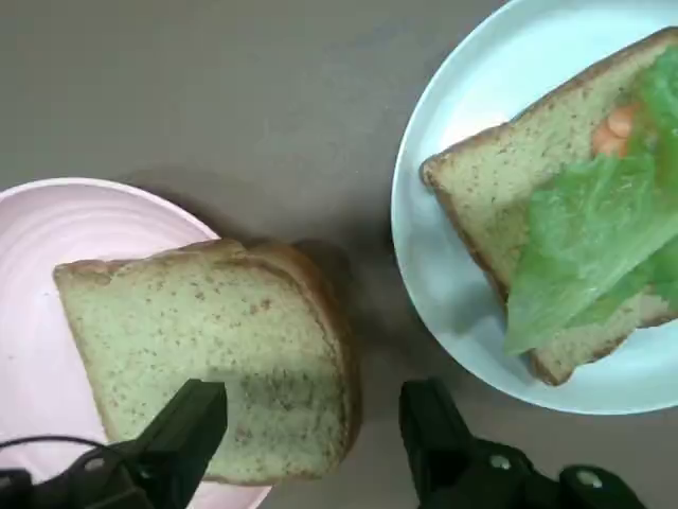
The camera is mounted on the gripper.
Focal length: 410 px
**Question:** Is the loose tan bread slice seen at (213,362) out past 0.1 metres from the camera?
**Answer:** Yes

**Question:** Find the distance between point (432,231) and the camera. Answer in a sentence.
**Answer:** From the viewpoint of this photo, point (432,231) is 0.184 metres away.

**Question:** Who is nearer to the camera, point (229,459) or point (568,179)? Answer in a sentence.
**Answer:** Checking point (229,459) against point (568,179), the one with less depth is point (568,179).

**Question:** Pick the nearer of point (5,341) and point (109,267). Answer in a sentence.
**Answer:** Measured from the camera, the closer of point (5,341) and point (109,267) is point (109,267).

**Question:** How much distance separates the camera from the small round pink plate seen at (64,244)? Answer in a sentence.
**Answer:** From the lens, the small round pink plate seen at (64,244) is about 0.207 metres away.

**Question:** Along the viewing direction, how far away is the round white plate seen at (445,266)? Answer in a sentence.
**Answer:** Relative to the camera, the round white plate seen at (445,266) sits at a depth of 0.187 metres.

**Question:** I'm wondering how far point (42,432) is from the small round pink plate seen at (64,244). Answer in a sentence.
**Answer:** The distance separating the small round pink plate seen at (64,244) and point (42,432) is roughly 0.112 metres.

